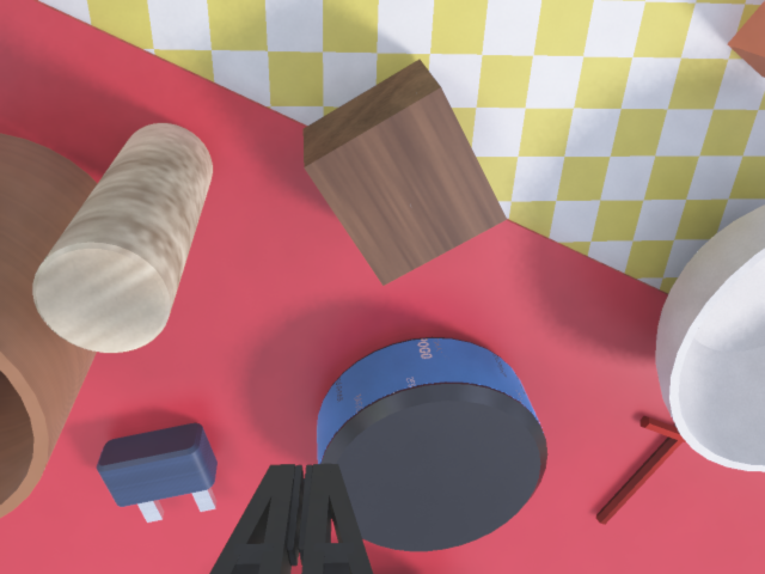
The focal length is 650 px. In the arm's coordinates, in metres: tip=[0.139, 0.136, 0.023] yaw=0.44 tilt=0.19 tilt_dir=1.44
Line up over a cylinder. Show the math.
Cylinder: at (127, 244)
Where the gripper would land: (302, 225)
Error right in the image ≈ -0.032 m
Error up in the image ≈ 0.034 m, after correcting for the viewing angle (in raw pixels, the point is below the landing spot)
Image right, in the arm's axes = (cos(yaw), sin(yaw)) = (cos(0.44), sin(0.44)) = (0.905, 0.426)
Image up, in the arm's axes = (-sin(yaw), cos(yaw)) = (-0.426, 0.905)
Move = error right × image right + error up × image up = -0.032 × (0.905, 0.426) + 0.034 × (-0.426, 0.905) = (-0.043, 0.017) m
Target = tip + move = (0.139, 0.136) + (-0.043, 0.017) = (0.096, 0.153) m
Length of the move = √((-0.043)² + 0.017²) = 0.046 m
Lined up already (within 0.02 m)? 0.046 ≥ 0.02, so no
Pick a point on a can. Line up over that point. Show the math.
Can: at (432, 443)
Where the gripper would land: (302, 225)
Error right in the image ≈ 0.039 m
Error up in the image ≈ -0.069 m
Image right, in the arm's axes = (cos(yaw), sin(yaw)) = (cos(0.44), sin(0.44)) = (0.905, 0.426)
Image up, in the arm's axes = (-sin(yaw), cos(yaw)) = (-0.426, 0.905)
Move = error right × image right + error up × image up = 0.039 × (0.905, 0.426) + (-0.069) × (-0.426, 0.905) = (0.065, -0.046) m
Target = tip + move = (0.139, 0.136) + (0.065, -0.046) = (0.204, 0.090) m
Length of the move = √(0.065² + (-0.046)²) = 0.080 m
Lined up already (within 0.02 m)? 0.080 ≥ 0.02, so no
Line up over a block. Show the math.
Block: at (401, 173)
Where the gripper would land: (302, 225)
Error right in the image ≈ 0.029 m
Error up in the image ≈ 0.029 m
Image right, in the arm's axes = (cos(yaw), sin(yaw)) = (cos(0.44), sin(0.44)) = (0.905, 0.426)
Image up, in the arm's axes = (-sin(yaw), cos(yaw)) = (-0.426, 0.905)
Move = error right × image right + error up × image up = 0.029 × (0.905, 0.426) + 0.029 × (-0.426, 0.905) = (0.014, 0.039) m
Target = tip + move = (0.139, 0.136) + (0.014, 0.039) = (0.153, 0.175) m
Length of the move = √(0.014² + 0.039²) = 0.041 m
Lined up already (within 0.02 m)? 0.041 ≥ 0.02, so no
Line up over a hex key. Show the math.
Hex key: at (644, 469)
Where the gripper would land: (302, 225)
Error right in the image ≈ 0.144 m
Error up in the image ≈ -0.129 m
Image right, in the arm's axes = (cos(yaw), sin(yaw)) = (cos(0.44), sin(0.44)) = (0.905, 0.426)
Image up, in the arm's axes = (-sin(yaw), cos(yaw)) = (-0.426, 0.905)
Move = error right × image right + error up × image up = 0.144 × (0.905, 0.426) + (-0.129) × (-0.426, 0.905) = (0.185, -0.055) m
Target = tip + move = (0.139, 0.136) + (0.185, -0.055) = (0.324, 0.081) m
Length of the move = √(0.185² + (-0.055)²) = 0.193 m
Lined up already (within 0.02 m)? 0.193 ≥ 0.02, so no
